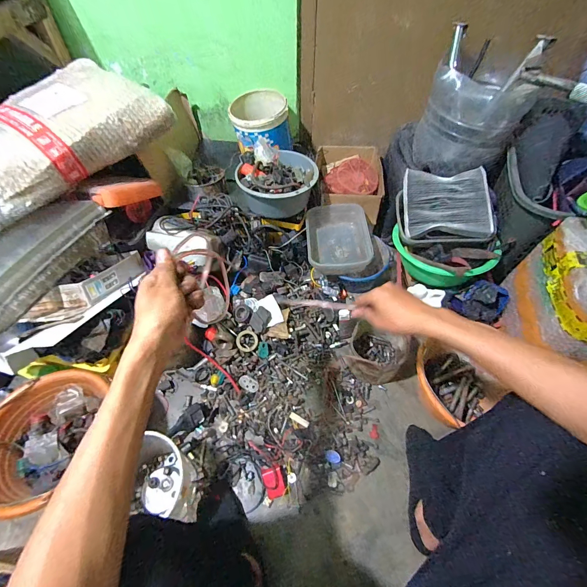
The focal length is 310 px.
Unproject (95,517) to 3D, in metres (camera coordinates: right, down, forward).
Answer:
(-0.155, 0.176, 0.246)

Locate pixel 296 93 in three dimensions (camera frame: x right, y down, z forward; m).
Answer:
(0.011, -0.652, 1.009)

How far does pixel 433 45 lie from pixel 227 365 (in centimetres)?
105.7

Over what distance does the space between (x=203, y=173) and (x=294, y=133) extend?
352 mm

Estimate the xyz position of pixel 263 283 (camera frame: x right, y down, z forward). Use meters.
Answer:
(-0.088, -0.030, 0.918)

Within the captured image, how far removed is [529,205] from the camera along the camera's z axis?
0.72m

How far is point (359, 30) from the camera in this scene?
0.87 metres

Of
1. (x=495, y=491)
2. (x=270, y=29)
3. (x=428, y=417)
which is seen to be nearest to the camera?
(x=495, y=491)

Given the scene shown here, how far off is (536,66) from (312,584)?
1188 millimetres

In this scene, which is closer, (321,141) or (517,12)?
(517,12)

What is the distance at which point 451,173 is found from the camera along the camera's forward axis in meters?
0.86

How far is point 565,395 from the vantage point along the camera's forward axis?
0.996 feet

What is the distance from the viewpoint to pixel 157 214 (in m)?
0.92

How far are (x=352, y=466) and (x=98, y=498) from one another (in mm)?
581

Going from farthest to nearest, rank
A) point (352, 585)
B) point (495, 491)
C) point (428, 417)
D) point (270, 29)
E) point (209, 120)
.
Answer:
point (209, 120), point (270, 29), point (428, 417), point (352, 585), point (495, 491)

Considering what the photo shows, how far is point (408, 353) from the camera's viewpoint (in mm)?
770

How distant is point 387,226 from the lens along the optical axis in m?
1.04

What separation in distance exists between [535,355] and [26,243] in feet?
3.07

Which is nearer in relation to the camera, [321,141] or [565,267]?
[565,267]

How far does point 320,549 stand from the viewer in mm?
628

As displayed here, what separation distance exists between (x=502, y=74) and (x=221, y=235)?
91.0 cm

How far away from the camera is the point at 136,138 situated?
762mm

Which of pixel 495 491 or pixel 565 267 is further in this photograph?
pixel 565 267
